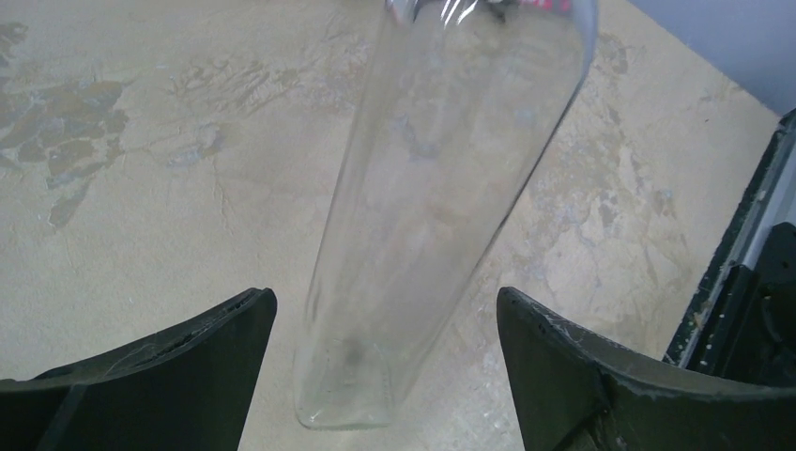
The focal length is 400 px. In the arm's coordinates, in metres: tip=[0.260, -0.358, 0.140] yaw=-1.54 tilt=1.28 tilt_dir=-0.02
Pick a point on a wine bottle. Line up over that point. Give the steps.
Wine bottle: pixel (422, 188)
Where the gripper would land: (354, 351)
Offset right in the picture: about 0.045 m
Offset up in the picture: about 0.123 m
Picture right, in the arm's axes = (cos(yaw), sin(yaw)) = (cos(-1.54), sin(-1.54)) = (0.031, -1.000)
Picture up, in the arm's axes = (-sin(yaw), cos(yaw)) = (1.000, 0.031)
Move = offset right * picture right + offset up * picture up = 0.045 * (0.031, -1.000) + 0.123 * (1.000, 0.031) = (0.124, -0.041) m
Goal = tip + move = (0.260, -0.358) + (0.124, -0.041) = (0.384, -0.399) m
Length of the move = sqrt(0.124^2 + (-0.041)^2) = 0.131 m
Lined up before moving (within 0.02 m)? 0.131 >= 0.02, so no
